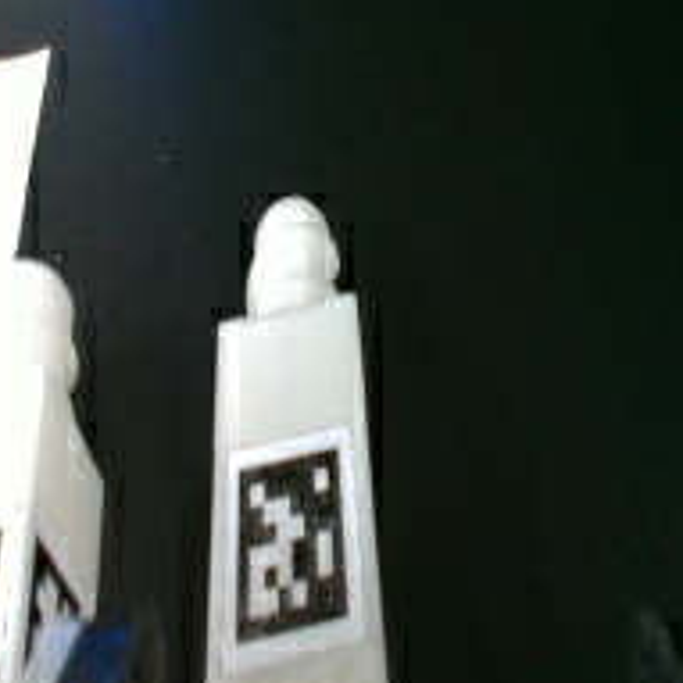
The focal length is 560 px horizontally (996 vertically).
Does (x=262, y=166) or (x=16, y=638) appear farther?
(x=262, y=166)

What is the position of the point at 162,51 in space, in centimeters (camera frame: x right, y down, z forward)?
(-6.7, -6.1, 21.6)

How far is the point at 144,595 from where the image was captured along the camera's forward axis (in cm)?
13.6

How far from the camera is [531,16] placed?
20.5 cm

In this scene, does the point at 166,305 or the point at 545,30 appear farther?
the point at 545,30

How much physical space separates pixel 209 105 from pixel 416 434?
0.106 m

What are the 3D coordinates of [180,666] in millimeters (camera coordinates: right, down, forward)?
(-36, 41, 129)

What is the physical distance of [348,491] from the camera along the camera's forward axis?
0.348ft

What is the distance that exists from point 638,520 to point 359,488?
0.072m

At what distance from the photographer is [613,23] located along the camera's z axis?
20.0cm

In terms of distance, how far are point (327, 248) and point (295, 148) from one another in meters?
0.059

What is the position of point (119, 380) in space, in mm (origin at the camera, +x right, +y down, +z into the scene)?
(-62, 6, 161)

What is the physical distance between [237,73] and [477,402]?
11.5 centimetres

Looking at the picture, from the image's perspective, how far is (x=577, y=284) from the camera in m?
0.158

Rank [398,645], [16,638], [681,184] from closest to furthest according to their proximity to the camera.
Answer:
[16,638]
[398,645]
[681,184]

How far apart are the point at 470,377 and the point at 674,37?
0.112 metres

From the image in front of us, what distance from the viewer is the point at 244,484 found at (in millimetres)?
109

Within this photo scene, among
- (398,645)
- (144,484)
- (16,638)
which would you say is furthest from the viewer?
(144,484)

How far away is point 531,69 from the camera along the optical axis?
0.195 metres

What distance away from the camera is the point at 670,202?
167 mm

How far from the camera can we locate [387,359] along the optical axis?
15.5 cm

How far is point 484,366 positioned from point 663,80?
9.3cm

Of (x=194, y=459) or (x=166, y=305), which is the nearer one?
(x=194, y=459)
